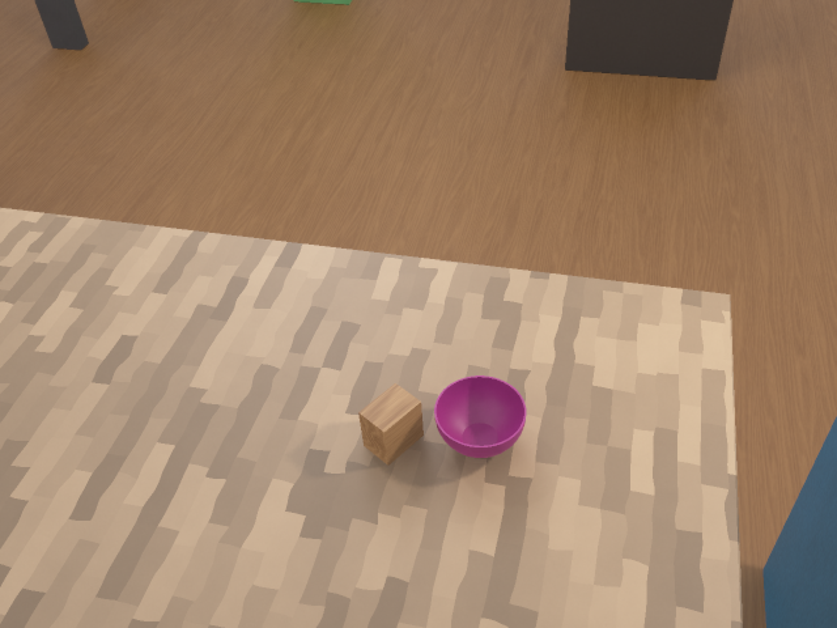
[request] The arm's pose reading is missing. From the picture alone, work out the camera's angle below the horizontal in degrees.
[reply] 44 degrees
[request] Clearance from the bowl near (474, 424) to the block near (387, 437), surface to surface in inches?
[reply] 0.5 in
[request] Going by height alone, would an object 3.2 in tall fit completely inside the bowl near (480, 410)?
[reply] no
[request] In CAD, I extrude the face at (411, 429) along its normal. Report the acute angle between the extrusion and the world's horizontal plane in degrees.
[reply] 0 degrees
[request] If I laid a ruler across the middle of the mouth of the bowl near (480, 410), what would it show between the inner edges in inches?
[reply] 3.4 in
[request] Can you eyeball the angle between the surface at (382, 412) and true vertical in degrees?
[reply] 90 degrees
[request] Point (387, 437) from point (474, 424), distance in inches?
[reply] 4.1 in
